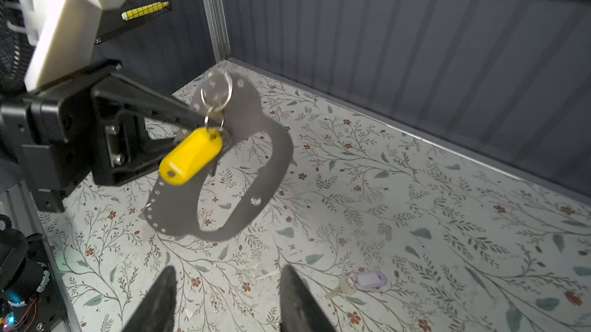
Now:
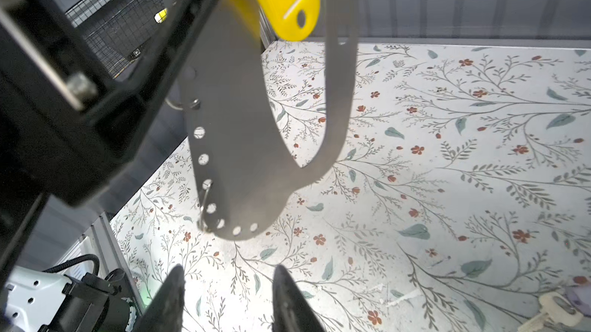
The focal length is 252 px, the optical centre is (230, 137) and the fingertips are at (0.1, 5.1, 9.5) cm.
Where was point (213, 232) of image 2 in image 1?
[138, 215]
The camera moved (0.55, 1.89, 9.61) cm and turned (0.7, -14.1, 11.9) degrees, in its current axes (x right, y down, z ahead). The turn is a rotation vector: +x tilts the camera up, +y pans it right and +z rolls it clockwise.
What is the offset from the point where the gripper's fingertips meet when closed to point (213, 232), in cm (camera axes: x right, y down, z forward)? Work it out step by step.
Same point in image 1: (138, 215)
Lens distortion: small, but non-square pixels can throw off triangulation
Depth by eye ~ 11.1 cm
Right of the camera ~ -0.8 cm
Down from the camera ~ 3.9 cm
From the fingertips = (right, down, depth) - fingertips = (-0.8, 3.9, 11.1) - (0.1, 5.1, 9.5) = (-0.9, -1.2, 1.6) cm
Would closing now pinch that exact spot? no
